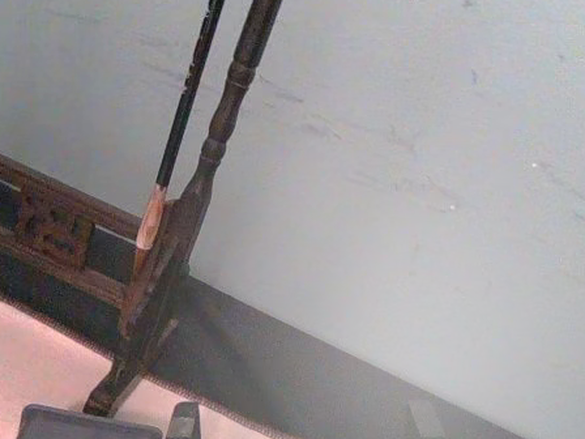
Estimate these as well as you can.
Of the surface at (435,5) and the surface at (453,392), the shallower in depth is the surface at (435,5).
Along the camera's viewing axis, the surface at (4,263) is 0.380 m out.
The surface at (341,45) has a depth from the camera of 0.391 m.
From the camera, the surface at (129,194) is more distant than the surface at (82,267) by 0.157 m.
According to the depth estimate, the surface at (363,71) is 0.392 m from the camera.
